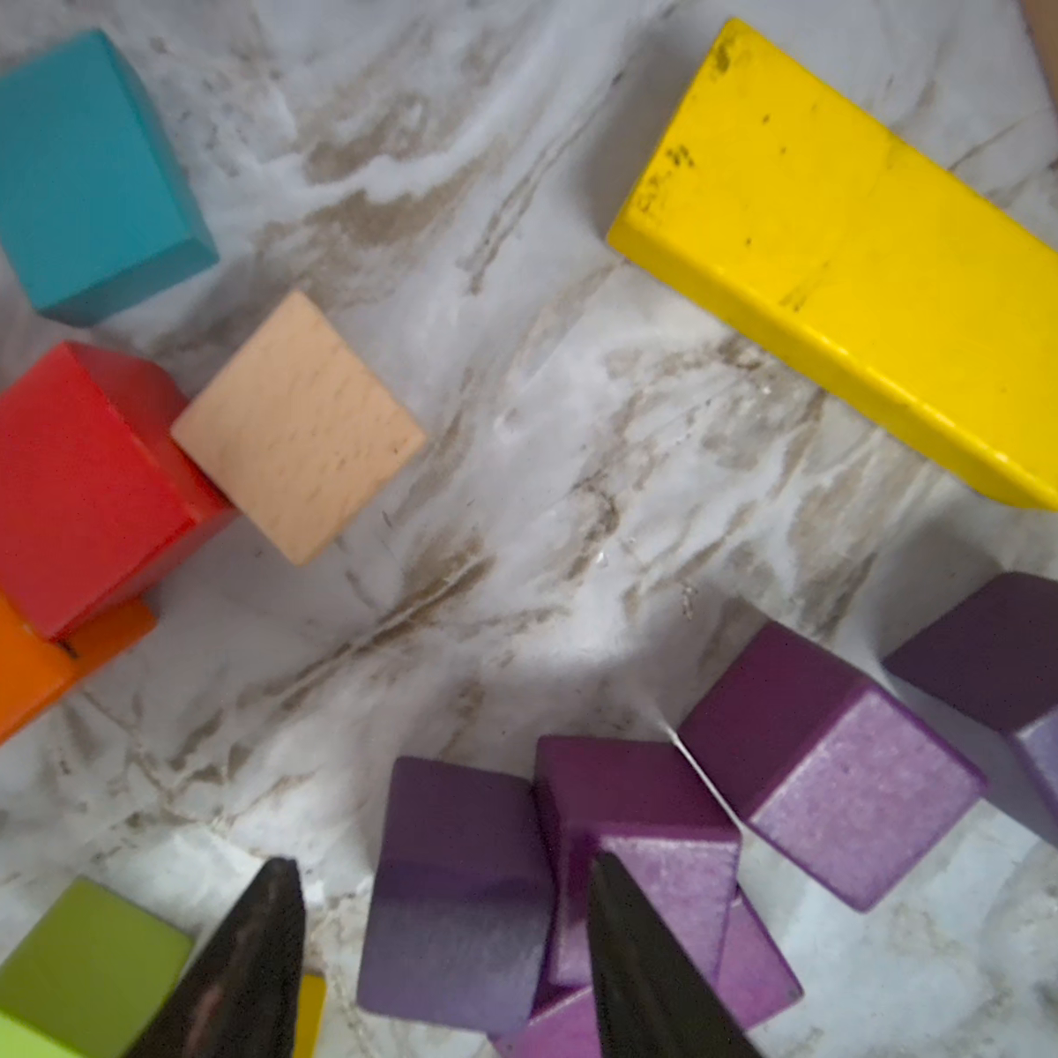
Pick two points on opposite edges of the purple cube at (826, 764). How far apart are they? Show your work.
Real size ≈ 2.9 cm
Edges: (763, 839), (887, 693)
Apparent size = √((887 − 763)² + (839 − 693)²) = 192 px
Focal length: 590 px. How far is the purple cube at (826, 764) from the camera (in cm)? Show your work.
Depth = focal length × real size / apparent size = 590 × 2.9 / 192 = 8.9 cm
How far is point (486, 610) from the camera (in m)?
0.115
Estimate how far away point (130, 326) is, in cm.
10.6
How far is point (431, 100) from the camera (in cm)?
10.0
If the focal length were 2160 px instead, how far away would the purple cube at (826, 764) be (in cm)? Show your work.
Depth = focal length × real size / apparent size = 2160 × 2.9 / 192 = 32.6 cm
